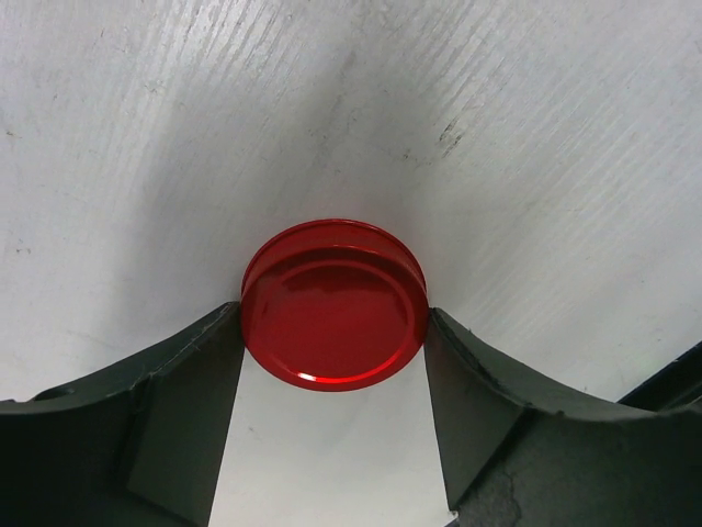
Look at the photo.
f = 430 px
Input: The red round lid — how wide is it in reality?
Output: about 5.9cm
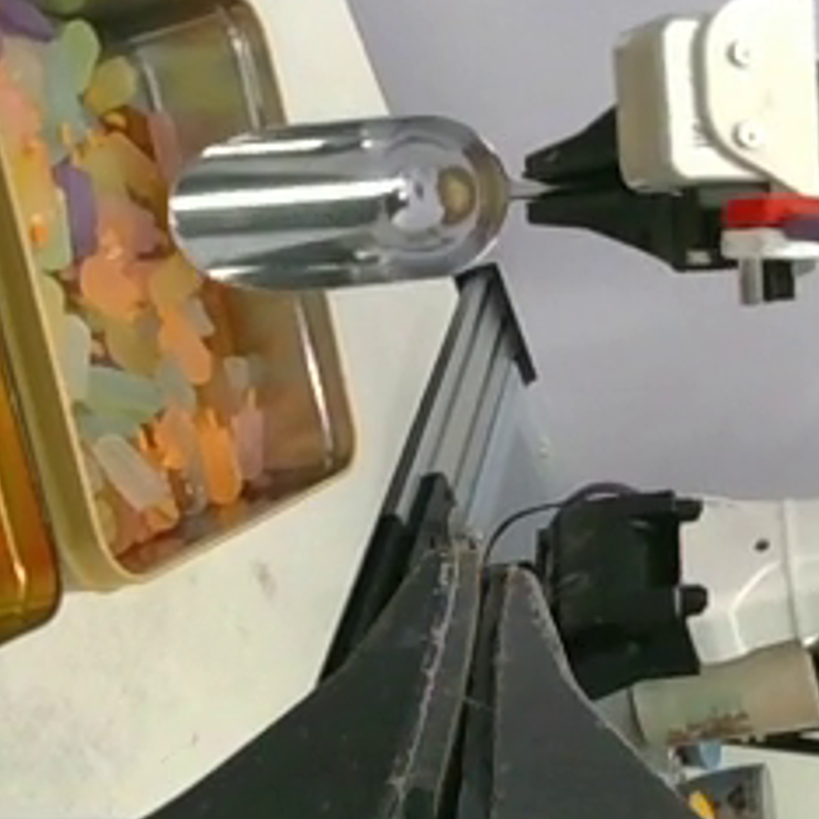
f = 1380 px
Input: The steel scoop — how wide is it in reality?
Output: about 5.0cm
